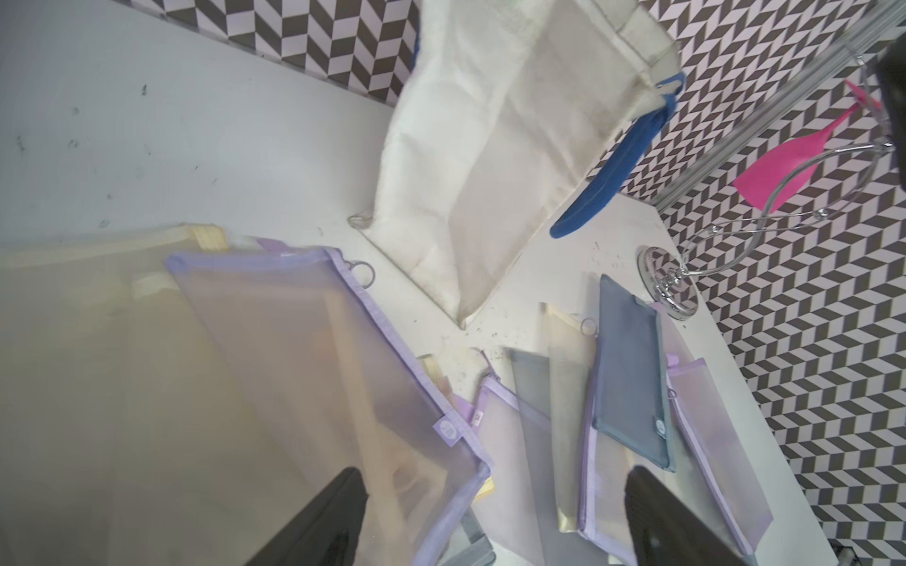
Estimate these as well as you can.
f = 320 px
Looking down the gripper's axis, the fingertips are behind the beige pouch at (97,319) by 10.9 centimetres.
Relative to the jaws, the side-to-side position of the beige pouch at (97,319) is 23.6 centimetres to the left.
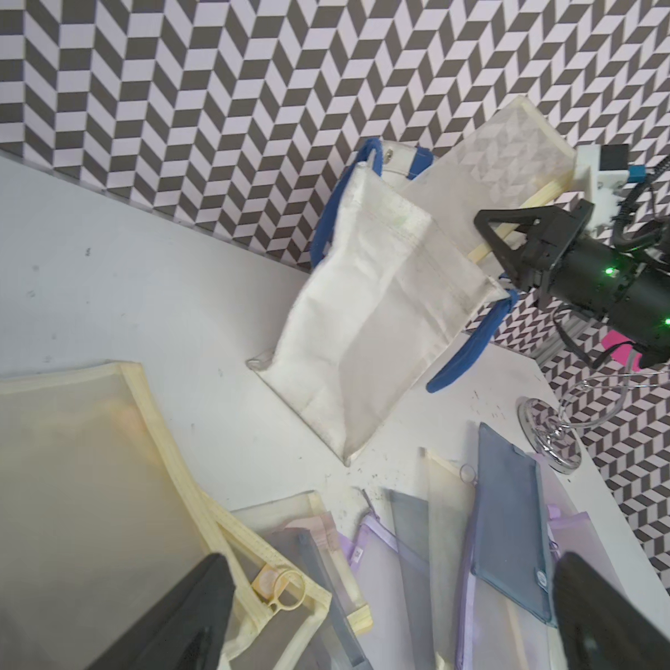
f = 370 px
Looking down the gripper's axis, the fingertips are behind the pencil pouch at (490,167) by 39.3 centimetres.
Relative to the jaws, the side-to-side position of the pencil pouch at (490,167) is 13.5 centimetres to the right.
